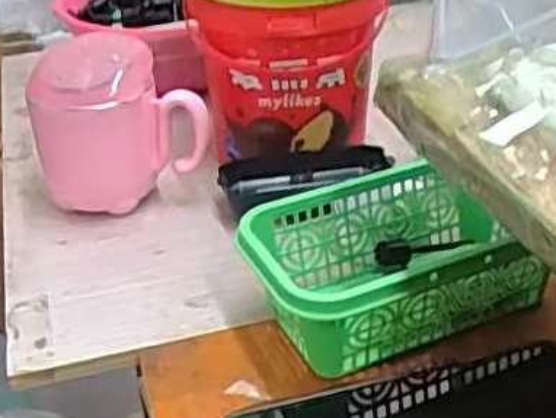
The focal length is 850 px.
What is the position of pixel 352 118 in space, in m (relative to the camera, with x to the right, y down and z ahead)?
(0.050, -0.060, 0.565)

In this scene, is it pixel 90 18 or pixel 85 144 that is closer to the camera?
pixel 85 144

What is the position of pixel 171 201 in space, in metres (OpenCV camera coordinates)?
(-0.070, -0.005, 0.562)

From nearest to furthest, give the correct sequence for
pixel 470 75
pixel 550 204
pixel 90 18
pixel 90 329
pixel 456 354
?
pixel 550 204 → pixel 470 75 → pixel 456 354 → pixel 90 329 → pixel 90 18

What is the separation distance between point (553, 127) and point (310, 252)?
0.609 feet

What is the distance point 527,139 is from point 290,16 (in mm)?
235

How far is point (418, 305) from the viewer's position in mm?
400

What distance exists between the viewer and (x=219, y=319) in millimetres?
462

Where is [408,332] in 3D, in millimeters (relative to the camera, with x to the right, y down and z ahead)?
(63, 60, 414)

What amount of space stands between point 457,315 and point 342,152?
0.577 feet

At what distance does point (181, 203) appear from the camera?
563 mm

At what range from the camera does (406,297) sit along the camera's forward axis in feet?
1.278

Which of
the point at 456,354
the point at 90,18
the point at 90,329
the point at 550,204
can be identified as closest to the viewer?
the point at 550,204

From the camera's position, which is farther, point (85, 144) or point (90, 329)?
point (85, 144)

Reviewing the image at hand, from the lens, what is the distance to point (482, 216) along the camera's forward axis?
19.38 inches

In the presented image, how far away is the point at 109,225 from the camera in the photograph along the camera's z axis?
54.2cm

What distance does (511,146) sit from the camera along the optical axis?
0.306 meters

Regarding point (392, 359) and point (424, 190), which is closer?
point (392, 359)

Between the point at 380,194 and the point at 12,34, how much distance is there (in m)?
1.255

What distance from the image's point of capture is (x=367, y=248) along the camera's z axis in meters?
0.470

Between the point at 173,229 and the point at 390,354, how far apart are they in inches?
7.02

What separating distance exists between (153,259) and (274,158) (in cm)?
10.9

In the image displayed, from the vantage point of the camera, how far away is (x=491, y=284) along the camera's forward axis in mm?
416
